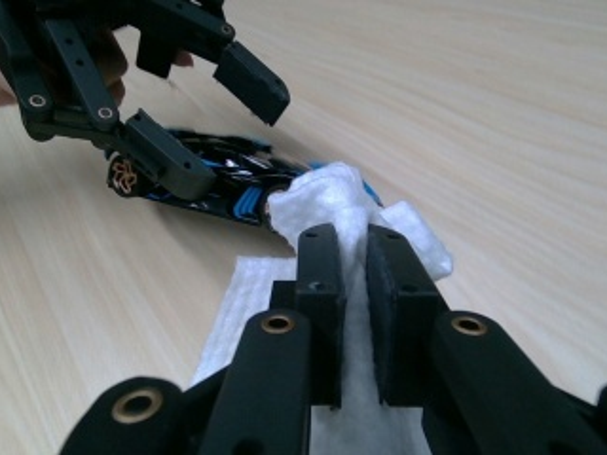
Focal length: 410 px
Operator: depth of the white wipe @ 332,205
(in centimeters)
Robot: 12.9 cm
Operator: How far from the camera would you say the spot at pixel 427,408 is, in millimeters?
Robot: 71 mm
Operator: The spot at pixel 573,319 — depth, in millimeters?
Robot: 164 mm
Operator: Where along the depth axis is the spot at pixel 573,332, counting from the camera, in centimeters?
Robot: 16.1 cm
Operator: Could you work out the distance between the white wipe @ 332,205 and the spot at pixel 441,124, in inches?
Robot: 6.5 in
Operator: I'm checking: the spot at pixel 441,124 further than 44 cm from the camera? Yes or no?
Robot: no
